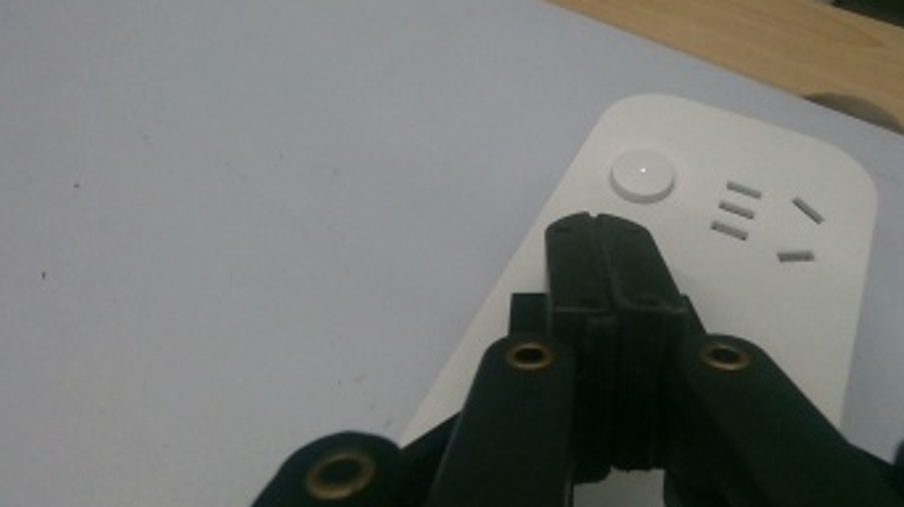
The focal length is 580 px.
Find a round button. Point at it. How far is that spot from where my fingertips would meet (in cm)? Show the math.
Where the fingertips would meet: at (573, 262), depth ≈ 11.2 cm
Round button: at (643, 172), depth ≈ 13.1 cm
Forward = object depth - fingertip depth = 13.1 - 11.2 = 1.9 cm
Right of the fingertips ≈ 1.8 cm
Down from the fingertips ≈ -1.9 cm
Total distance = sqrt(forward^2 + right^2 + down^2) = sqrt(1.9^2 + 1.8^2 + (-1.9)^2) = 3.2 cm
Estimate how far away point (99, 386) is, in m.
0.134
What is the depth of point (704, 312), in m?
0.111
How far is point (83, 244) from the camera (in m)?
0.160
